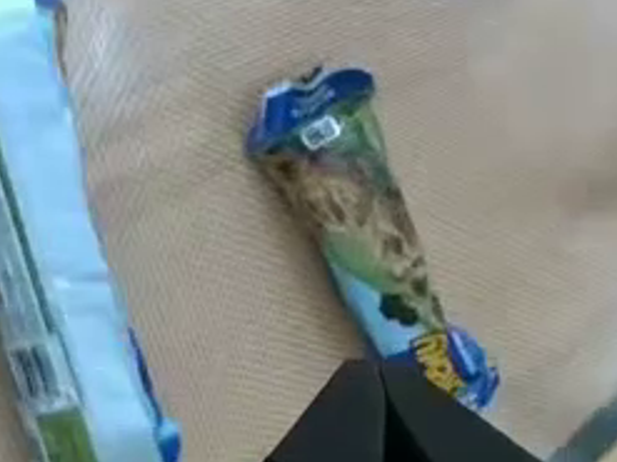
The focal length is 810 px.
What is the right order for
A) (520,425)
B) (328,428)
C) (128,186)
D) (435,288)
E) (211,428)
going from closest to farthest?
(328,428) < (128,186) < (211,428) < (435,288) < (520,425)

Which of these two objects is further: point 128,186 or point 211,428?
point 211,428

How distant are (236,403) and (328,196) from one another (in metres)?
0.079

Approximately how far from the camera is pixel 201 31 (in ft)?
0.817

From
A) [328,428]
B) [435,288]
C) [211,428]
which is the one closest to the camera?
[328,428]

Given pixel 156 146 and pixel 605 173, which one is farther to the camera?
pixel 605 173

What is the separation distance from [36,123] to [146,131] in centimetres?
5.9

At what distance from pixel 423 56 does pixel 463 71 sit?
2.0cm

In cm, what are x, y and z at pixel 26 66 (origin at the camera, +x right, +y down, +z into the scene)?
(-6.4, -3.7, 18.4)

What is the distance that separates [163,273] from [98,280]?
0.178ft

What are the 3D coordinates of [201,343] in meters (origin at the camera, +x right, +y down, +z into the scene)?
(-0.035, 0.037, 0.263)

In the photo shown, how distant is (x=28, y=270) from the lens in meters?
0.189

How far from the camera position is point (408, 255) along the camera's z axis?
0.271 meters

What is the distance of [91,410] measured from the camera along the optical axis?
20.3 centimetres

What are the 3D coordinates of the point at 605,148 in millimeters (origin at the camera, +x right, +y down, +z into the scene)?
(134, -37, 366)

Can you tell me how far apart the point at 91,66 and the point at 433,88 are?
13.1 cm

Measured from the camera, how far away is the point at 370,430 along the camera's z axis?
0.081m

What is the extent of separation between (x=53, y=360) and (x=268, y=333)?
94mm

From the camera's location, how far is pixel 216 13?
25.1cm

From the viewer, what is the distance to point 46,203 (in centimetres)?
18.8

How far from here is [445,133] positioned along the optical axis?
1.009 feet

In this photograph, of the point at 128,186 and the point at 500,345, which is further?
the point at 500,345

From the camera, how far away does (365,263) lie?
0.861 feet
